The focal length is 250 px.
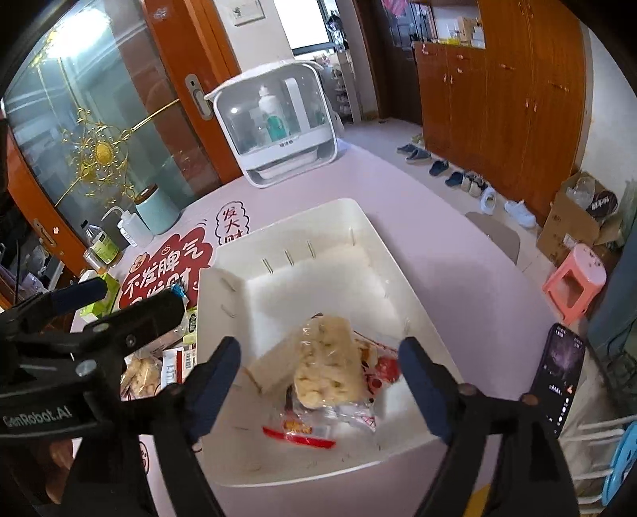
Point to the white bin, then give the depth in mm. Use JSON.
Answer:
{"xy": [223, 294], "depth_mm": 357}

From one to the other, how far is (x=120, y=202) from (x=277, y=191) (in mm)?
577

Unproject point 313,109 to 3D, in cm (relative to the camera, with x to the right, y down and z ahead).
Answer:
(-1.3, -39.0, 47.9)

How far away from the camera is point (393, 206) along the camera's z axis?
17.14 inches

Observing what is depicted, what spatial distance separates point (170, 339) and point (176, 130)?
610 millimetres

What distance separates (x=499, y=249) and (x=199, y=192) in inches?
33.49

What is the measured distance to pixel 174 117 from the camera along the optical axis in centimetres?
51.5

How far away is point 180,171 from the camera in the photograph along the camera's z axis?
654mm

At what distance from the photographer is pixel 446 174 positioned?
165.4 centimetres

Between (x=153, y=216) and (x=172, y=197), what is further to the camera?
(x=172, y=197)

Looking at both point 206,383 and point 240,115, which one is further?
point 240,115

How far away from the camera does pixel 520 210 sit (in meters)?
1.159

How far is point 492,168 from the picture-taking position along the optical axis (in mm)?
1325

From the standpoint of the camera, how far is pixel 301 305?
0.351 meters

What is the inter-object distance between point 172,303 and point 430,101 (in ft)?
7.357

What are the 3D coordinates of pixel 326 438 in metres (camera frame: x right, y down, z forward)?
(0.008, 0.185, 0.229)

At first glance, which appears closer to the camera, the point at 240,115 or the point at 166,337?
the point at 166,337

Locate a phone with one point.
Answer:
(559, 380)

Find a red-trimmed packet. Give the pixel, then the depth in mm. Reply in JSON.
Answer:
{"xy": [303, 432], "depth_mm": 231}

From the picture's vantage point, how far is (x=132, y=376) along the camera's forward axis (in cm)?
29.8
